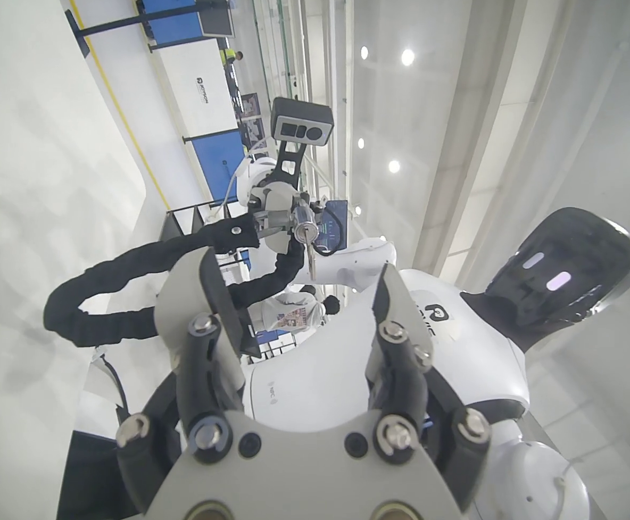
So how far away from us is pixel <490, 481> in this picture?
30.8cm
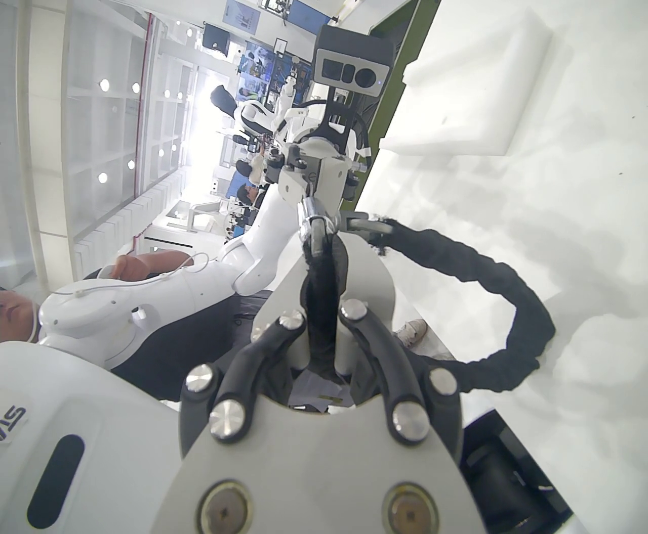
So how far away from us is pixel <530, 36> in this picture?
24.5cm
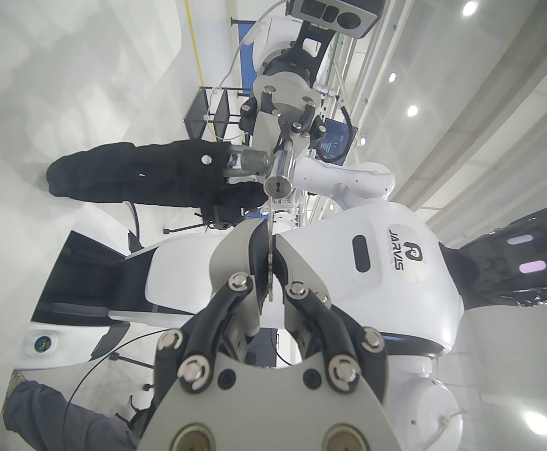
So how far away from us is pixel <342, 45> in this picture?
429.0cm
